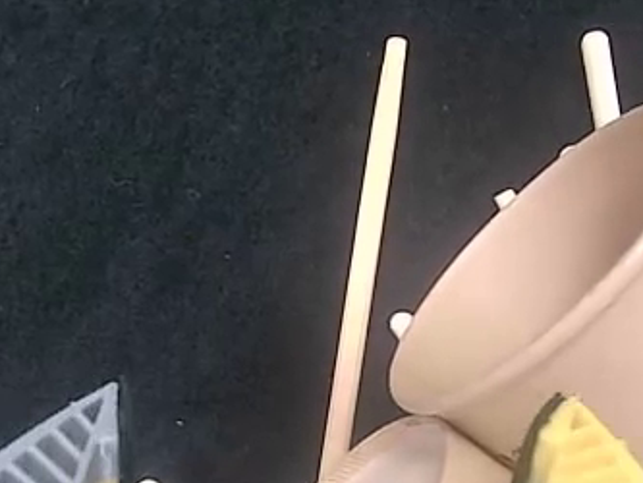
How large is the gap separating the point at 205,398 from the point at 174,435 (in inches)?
0.41

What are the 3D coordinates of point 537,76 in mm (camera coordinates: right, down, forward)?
(50, -38, 215)

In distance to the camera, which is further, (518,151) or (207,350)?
(518,151)

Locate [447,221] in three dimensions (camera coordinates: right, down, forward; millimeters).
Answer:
(28, -5, 206)

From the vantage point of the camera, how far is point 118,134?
190 millimetres

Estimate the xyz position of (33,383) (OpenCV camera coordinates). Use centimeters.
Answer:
(-6.1, 3.0, 18.1)

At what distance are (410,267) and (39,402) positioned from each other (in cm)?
8.8

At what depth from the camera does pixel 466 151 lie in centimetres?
20.9

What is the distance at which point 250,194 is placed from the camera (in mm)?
195

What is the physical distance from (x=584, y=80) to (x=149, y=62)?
102mm

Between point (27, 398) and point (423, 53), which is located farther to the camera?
point (423, 53)

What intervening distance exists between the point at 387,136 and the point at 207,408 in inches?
2.91

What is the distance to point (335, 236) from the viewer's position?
19.9 centimetres

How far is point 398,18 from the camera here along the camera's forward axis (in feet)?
0.68

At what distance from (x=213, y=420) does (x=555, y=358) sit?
0.257 ft

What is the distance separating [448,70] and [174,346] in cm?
8.9

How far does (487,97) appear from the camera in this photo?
21.1 cm

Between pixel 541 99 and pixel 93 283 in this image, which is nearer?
pixel 93 283

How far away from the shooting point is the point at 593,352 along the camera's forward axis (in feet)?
0.47

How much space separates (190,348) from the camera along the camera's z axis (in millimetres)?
189

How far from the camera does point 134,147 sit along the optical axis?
0.19 metres
